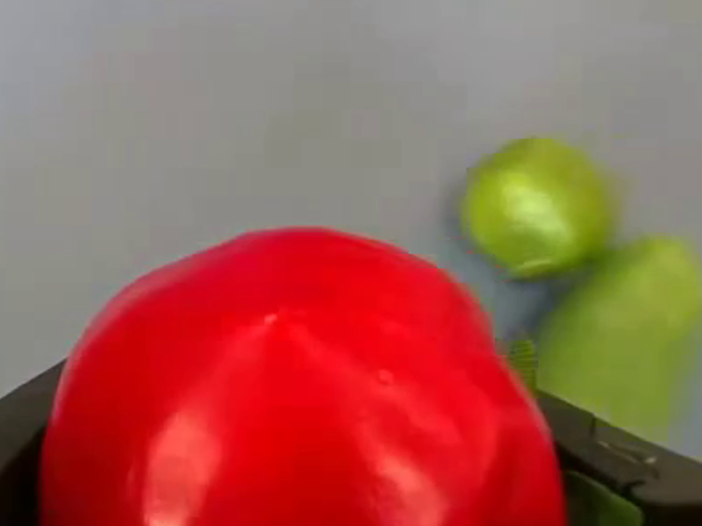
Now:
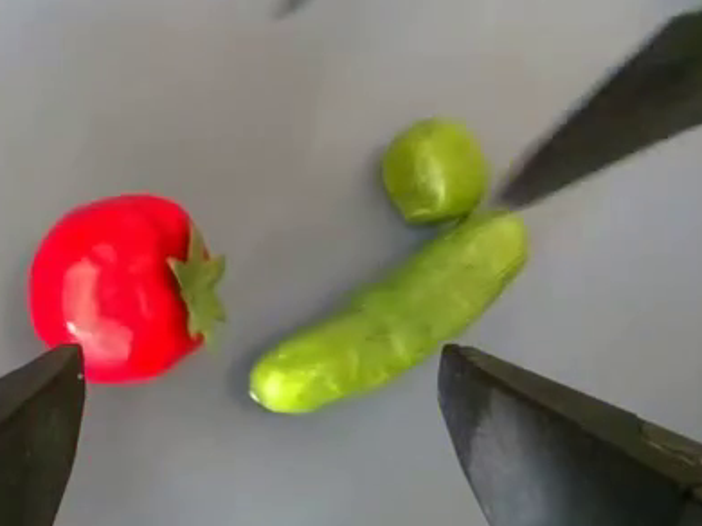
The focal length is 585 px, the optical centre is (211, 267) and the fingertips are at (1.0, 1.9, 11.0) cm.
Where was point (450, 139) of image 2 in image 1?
[551, 162]
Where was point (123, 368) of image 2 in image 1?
out of view
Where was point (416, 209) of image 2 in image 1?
[527, 261]
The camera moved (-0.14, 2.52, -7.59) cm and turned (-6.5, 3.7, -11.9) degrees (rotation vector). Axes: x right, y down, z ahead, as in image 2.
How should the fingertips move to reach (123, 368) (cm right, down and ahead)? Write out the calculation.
Match in image 1: out of view, so can't triangulate
Depth ≈ 18.5 cm
Right of the camera = (x - centre x) × depth / focal length = (123 - 211) × 18.5 / 585 = -2.8 cm
Down from the camera = (y - centre y) × depth / focal length = (368 - 267) × 18.5 / 585 = 3.2 cm
From the fingertips = (right, down, depth) - fingertips = (-2.8, 3.2, 18.5) - (1.0, 1.9, 11.0) = (-3.8, 1.3, 7.5) cm
Would closing now pinch that exact spot? no
